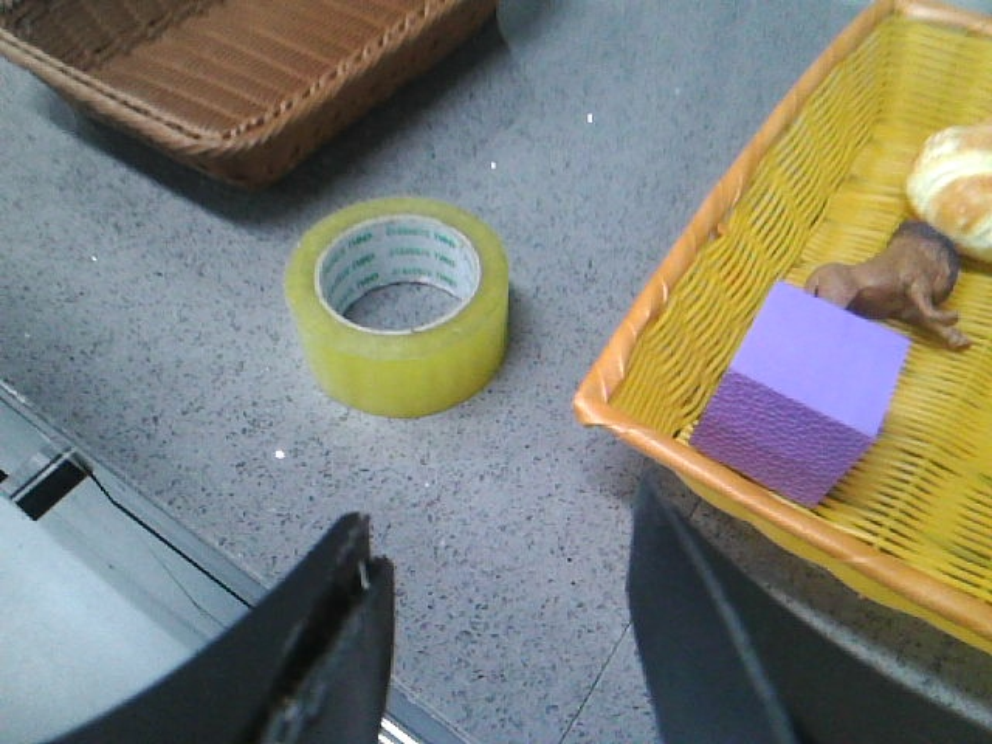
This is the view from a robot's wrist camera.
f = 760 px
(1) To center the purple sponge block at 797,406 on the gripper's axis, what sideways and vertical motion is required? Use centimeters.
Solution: 11.5 cm right; 5.3 cm down.
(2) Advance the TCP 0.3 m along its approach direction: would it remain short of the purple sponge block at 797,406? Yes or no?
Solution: No.
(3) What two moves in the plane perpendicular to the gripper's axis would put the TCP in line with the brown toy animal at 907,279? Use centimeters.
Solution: 20.5 cm right; 3.0 cm down.
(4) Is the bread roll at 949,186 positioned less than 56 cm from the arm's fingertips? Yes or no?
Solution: Yes.
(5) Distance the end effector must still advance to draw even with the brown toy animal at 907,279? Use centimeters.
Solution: 28.1 cm.
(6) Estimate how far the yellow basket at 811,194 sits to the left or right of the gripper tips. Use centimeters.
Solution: 18.0 cm right.
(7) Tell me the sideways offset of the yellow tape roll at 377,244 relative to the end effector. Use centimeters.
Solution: 6.6 cm left.
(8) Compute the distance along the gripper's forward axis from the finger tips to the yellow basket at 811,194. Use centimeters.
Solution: 35.3 cm.
